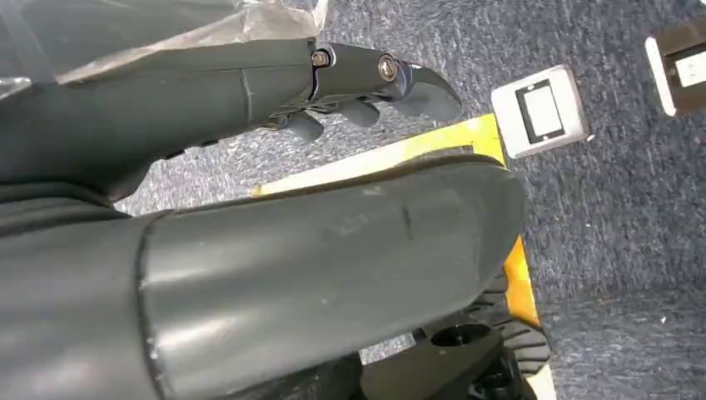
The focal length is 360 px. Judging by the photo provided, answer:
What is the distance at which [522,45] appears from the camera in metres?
0.491

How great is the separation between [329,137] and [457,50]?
0.772 ft

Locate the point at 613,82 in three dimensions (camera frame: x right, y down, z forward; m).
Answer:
(0.339, -0.155, 0.464)

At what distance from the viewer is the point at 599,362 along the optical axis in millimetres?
529

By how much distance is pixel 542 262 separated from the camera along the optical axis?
20.75 inches

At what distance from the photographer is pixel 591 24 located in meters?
0.459

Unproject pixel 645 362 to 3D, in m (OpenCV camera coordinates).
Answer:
(0.417, 0.228, 0.508)

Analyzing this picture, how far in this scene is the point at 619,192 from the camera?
479mm

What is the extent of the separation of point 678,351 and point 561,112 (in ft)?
1.203

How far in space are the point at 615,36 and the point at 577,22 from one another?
4.9 cm

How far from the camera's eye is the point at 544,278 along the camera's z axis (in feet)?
1.745

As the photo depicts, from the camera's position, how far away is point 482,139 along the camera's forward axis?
1.703 feet

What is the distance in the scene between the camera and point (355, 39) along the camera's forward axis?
0.565m

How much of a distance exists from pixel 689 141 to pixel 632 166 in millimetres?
63

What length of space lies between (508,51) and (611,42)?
0.122 meters

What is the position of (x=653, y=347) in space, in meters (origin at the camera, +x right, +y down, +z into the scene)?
(0.422, 0.204, 0.501)

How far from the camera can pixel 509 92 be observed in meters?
0.494

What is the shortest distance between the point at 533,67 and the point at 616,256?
0.284 m
